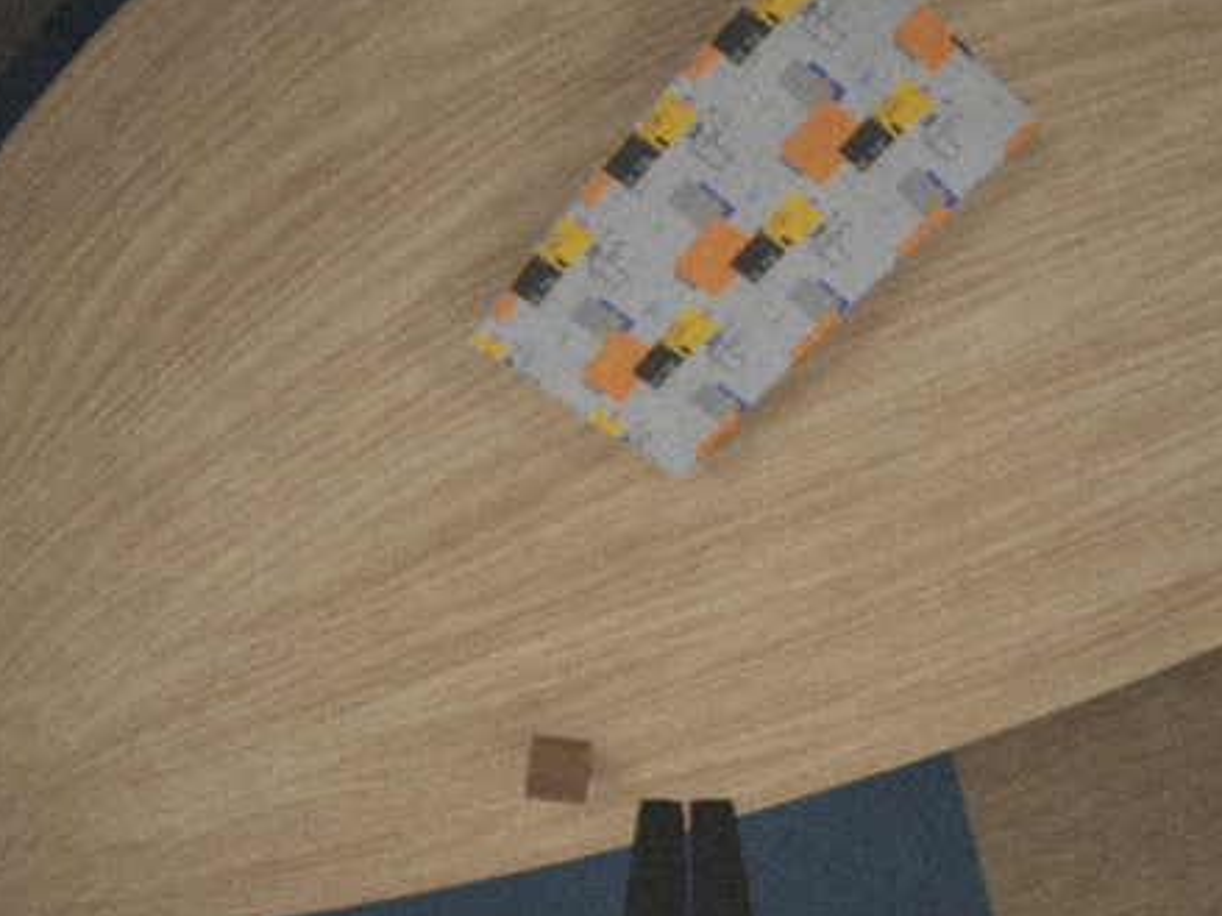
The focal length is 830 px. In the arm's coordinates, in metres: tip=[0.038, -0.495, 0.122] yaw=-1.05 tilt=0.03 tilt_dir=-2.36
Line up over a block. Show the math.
Block: pixel (558, 769)
Going straight down, the gripper lands at: (678, 293)
Offset right in the image ~ -0.072 m
Offset up in the image ~ -0.271 m
Image right, in the arm's axes = (cos(yaw), sin(yaw)) = (cos(-1.05), sin(-1.05)) = (0.498, -0.867)
Image up, in the arm's axes = (-sin(yaw), cos(yaw)) = (0.867, 0.498)
Move = offset right * image right + offset up * image up = -0.072 * (0.498, -0.867) + (-0.271) * (0.867, 0.498) = (-0.271, -0.073) m
Target = tip + move = (0.038, -0.495) + (-0.271, -0.073) = (-0.233, -0.568) m
Length of the move = sqrt((-0.271)**2 + (-0.073)**2) = 0.281 m
Lined up already (within 0.02 m)? 0.281 >= 0.02, so no
